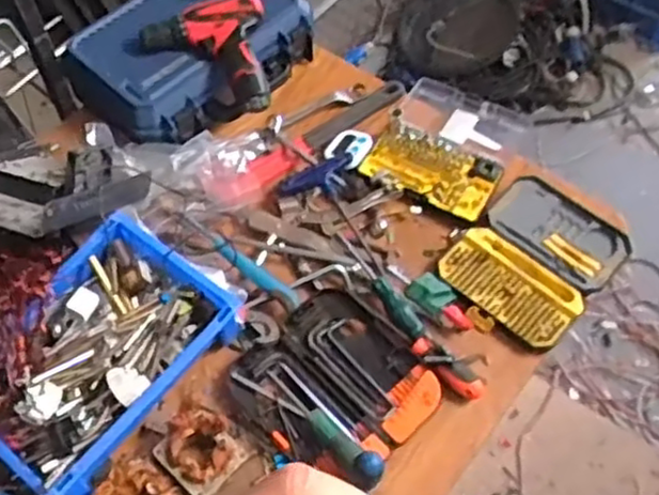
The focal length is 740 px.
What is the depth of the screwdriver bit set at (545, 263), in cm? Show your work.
Endpoints: (579, 204), (485, 314)
Physical size ≈ 19.7 cm
Size in the image = √((579 - 485)² + (314 - 204)²) = 145 px
Distance = focal length · physical size / size in the image = 740 · 19.7 / 145 = 100.5 cm
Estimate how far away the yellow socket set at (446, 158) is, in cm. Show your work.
Endpoints: (404, 96), (533, 155)
Physical size ≈ 21.3 cm
Size in the image = √((533 - 404)² + (155 - 96)²) = 142 px
Distance = focal length · physical size / size in the image = 740 · 21.3 / 142 = 111.0 cm
